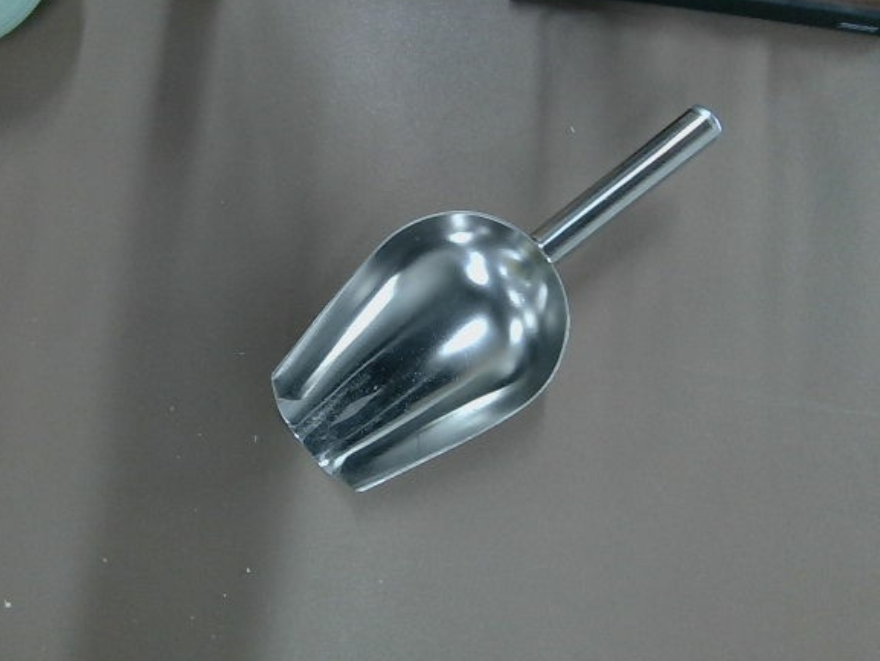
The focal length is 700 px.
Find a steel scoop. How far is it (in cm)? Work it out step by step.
Pixel: (421, 344)
Opposite edges: (302, 445), (713, 116)
Size in pixels = √((713 - 302)² + (445 - 116)²) = 526 px
Physical size ≈ 23.7 cm
Distance = focal length · physical size / size in pixels = 700 · 23.7 / 526 = 31.5 cm
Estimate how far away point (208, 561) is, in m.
0.343
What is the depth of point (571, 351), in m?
0.353
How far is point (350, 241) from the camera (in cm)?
35.7
